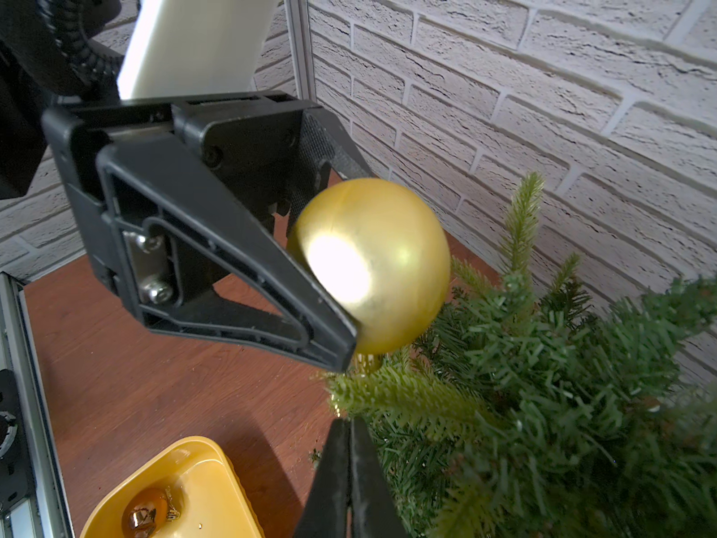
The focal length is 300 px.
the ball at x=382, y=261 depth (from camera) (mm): 90
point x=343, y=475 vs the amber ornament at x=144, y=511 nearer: point x=343, y=475
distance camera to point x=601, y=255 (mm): 426
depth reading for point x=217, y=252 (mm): 88
